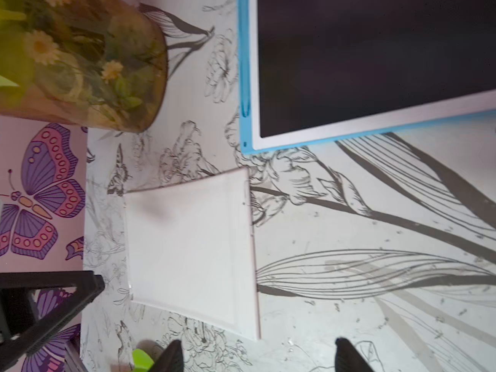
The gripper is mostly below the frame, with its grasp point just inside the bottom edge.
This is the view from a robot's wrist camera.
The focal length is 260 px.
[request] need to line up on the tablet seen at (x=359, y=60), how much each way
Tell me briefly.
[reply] Approximately 7.0 cm to the right and 9.5 cm up.
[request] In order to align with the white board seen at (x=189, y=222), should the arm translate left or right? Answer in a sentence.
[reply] It's left for the white board seen at (x=189, y=222).
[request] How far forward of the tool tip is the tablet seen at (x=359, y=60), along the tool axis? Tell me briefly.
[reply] 14.4 cm in the pointing direction.
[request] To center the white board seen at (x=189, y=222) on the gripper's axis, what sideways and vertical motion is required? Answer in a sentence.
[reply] The sideways and vertical offset from the gripper's axis to the white board seen at (x=189, y=222) is 8.5 cm to the left and 6.2 cm down.
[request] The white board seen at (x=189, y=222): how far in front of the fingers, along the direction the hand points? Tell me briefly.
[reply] 20.7 cm ahead.
